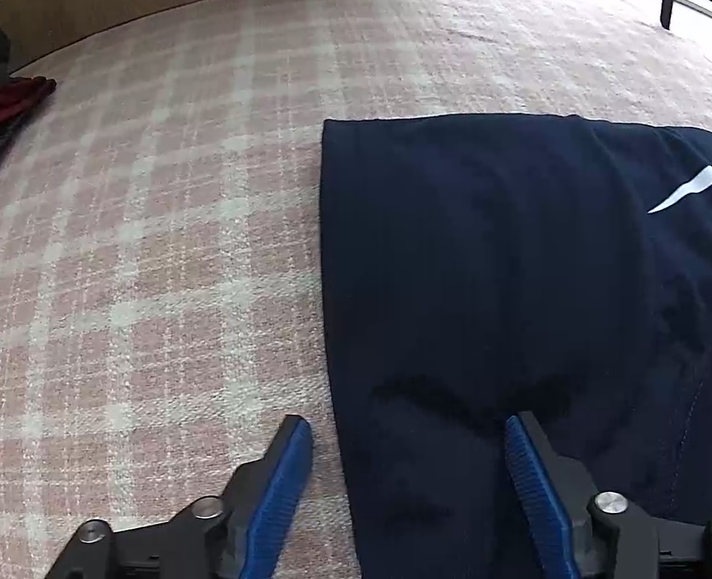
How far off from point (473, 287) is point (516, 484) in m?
0.060

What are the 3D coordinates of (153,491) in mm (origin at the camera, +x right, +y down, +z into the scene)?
(-65, 60, 108)

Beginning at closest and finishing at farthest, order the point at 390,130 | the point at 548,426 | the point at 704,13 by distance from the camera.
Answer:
the point at 548,426 → the point at 390,130 → the point at 704,13

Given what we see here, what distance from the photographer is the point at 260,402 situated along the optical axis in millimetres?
122

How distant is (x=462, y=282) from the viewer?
0.125 metres

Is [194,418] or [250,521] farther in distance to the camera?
[194,418]

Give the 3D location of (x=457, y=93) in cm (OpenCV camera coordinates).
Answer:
(4.8, -10.0, 19.2)

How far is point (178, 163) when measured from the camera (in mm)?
170

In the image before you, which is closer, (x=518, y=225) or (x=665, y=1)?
(x=518, y=225)

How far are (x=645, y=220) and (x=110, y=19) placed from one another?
1.346 ft

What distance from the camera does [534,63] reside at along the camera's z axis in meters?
0.214

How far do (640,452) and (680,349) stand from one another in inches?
1.67

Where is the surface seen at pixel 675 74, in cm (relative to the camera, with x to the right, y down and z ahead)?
(25.2, -18.4, 23.5)

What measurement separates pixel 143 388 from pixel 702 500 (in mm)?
190

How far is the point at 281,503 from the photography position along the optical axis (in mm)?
84

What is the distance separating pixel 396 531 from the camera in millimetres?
96

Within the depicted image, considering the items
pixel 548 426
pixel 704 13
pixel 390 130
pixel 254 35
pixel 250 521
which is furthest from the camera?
pixel 704 13

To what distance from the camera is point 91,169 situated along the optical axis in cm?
17.2

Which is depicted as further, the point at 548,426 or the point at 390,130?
the point at 390,130

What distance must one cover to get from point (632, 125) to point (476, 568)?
0.653ft

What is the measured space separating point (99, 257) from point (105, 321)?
3.0 cm

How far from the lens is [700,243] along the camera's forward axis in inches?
4.99

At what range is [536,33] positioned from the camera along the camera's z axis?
236 millimetres
